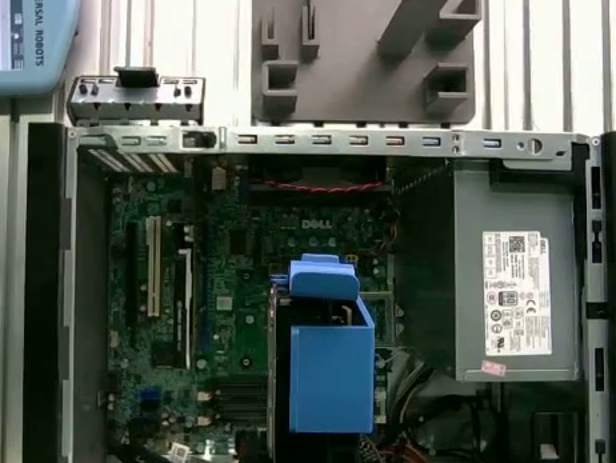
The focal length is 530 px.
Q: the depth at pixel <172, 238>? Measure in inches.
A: The range from the camera to pixel <172, 238> is 17.8 inches.
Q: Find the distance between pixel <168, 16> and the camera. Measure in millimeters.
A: Pixel <168, 16> is at a depth of 484 millimeters.
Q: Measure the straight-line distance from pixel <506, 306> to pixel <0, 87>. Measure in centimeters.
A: A string stretched from pixel <506, 306> to pixel <0, 87> would measure 43.5 centimeters.
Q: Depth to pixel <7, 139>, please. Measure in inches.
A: From the viewpoint of this photo, pixel <7, 139> is 18.2 inches away.
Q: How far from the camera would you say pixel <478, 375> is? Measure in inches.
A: In camera coordinates, pixel <478, 375> has a depth of 13.0 inches.
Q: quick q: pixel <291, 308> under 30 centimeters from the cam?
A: yes
